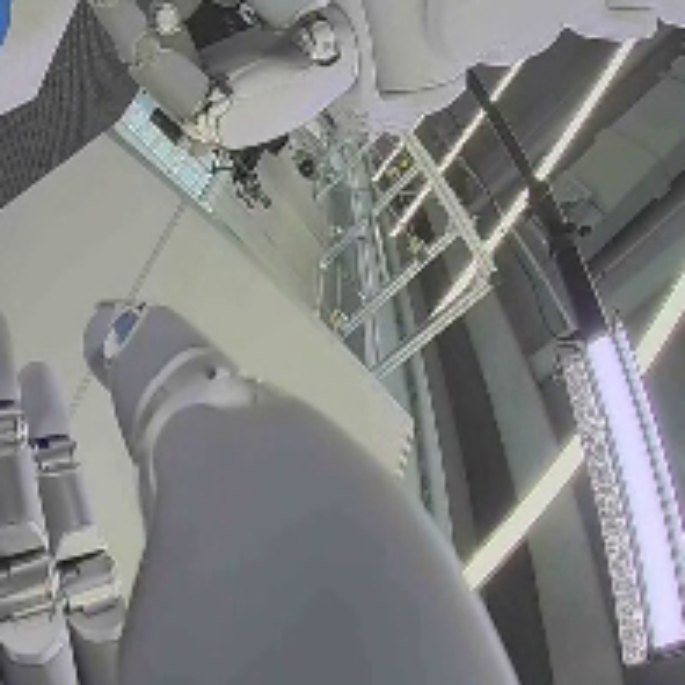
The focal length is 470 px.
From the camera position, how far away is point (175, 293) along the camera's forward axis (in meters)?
1.04

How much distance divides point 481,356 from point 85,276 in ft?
7.60

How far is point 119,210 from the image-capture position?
3.250 ft

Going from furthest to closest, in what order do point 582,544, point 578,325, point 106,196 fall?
1. point 582,544
2. point 106,196
3. point 578,325

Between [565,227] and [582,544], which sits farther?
[582,544]

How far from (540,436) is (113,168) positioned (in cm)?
210.1

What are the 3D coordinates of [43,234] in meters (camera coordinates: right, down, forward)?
(-0.600, -0.209, 0.847)

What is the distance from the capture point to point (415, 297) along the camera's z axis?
3.02 meters

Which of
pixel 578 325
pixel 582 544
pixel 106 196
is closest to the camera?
pixel 578 325

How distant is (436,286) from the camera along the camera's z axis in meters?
3.03

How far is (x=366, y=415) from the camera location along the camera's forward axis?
137.6 centimetres

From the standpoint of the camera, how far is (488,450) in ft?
8.08

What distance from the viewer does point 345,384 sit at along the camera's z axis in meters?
1.34

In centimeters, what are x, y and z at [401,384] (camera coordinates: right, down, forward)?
(34.9, 19.0, 283.5)

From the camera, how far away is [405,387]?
2.84m

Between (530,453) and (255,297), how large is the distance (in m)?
1.67

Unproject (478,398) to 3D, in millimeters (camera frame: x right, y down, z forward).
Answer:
(761, 223, 2660)

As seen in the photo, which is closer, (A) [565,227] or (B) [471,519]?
(A) [565,227]

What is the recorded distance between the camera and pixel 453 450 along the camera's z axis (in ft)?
8.37

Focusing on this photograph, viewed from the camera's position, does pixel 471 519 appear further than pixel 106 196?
Yes

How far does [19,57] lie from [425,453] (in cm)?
239.9

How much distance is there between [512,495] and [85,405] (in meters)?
2.01

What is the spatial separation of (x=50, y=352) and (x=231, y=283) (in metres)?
0.47
